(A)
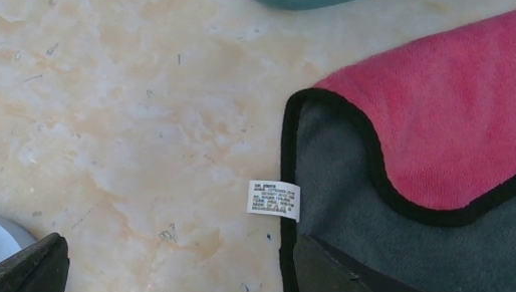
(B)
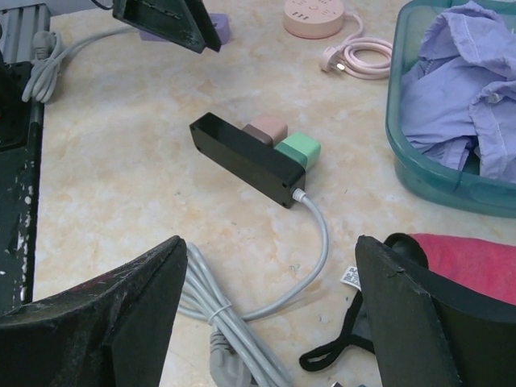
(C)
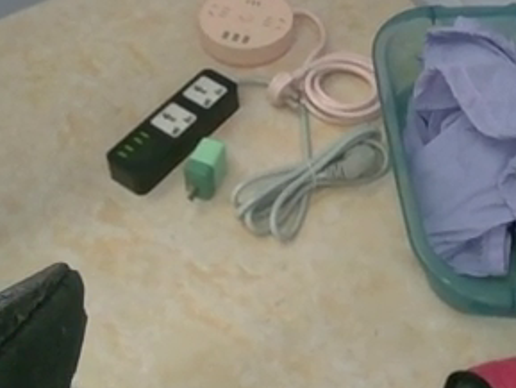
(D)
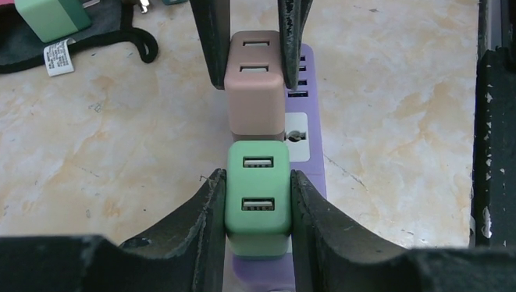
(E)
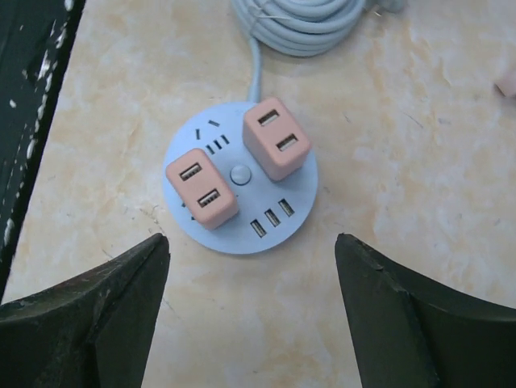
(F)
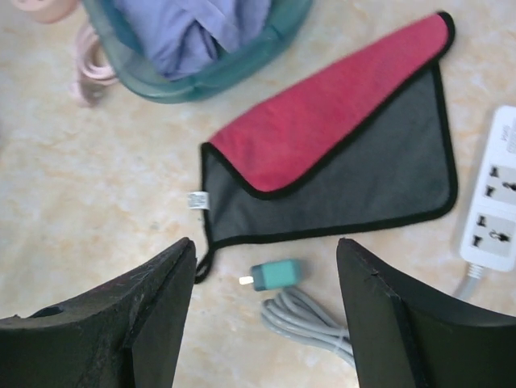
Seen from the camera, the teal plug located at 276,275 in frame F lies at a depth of 35.5 cm.
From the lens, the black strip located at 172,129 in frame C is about 78.9 cm away.
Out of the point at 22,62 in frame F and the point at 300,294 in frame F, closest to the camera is the point at 300,294 in frame F.
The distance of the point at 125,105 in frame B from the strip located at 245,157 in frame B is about 25.1 cm.
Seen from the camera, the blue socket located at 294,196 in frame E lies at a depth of 23.9 cm.
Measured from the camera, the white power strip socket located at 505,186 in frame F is 32.1 cm away.
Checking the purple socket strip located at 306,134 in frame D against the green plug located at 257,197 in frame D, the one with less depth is the green plug.
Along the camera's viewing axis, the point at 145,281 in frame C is 72.2 cm out.
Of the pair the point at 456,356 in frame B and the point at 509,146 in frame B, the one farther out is the point at 509,146 in frame B.
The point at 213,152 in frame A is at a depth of 27.9 cm.
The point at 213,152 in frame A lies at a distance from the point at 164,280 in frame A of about 8.6 cm.
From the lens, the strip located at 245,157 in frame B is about 39.4 cm away.
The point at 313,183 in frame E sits 24.1 cm from the camera.
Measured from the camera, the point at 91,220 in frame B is 42.1 cm away.
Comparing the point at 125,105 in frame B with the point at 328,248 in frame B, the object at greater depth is the point at 125,105 in frame B.
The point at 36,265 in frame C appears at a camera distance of 73.6 cm.
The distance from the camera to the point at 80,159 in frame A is 27.3 cm.
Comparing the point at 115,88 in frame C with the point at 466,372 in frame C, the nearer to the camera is the point at 466,372 in frame C.
